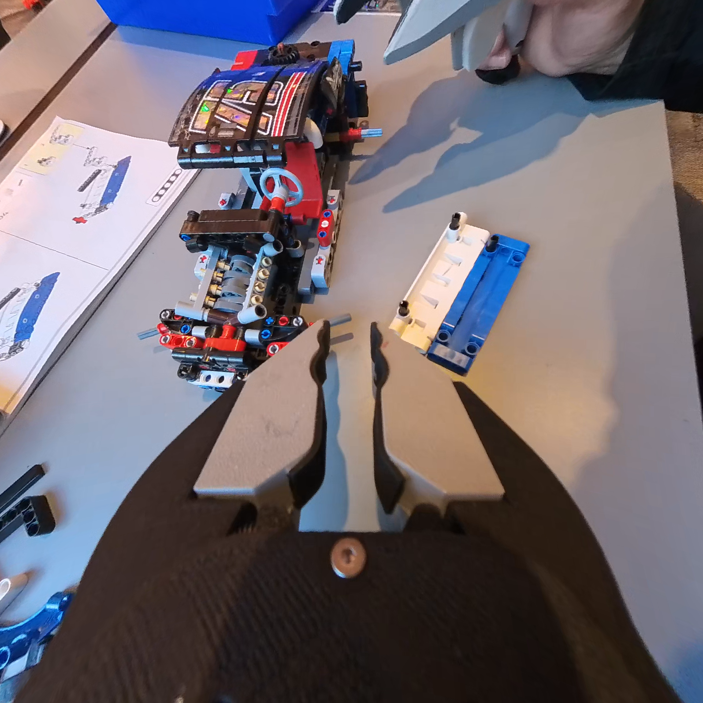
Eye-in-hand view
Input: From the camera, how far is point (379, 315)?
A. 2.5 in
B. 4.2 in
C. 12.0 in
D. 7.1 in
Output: D
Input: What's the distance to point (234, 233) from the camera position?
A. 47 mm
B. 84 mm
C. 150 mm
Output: C
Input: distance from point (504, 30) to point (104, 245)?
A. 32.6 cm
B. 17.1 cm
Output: A
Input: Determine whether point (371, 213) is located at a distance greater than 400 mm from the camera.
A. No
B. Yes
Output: A
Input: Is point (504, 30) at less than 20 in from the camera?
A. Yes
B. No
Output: A
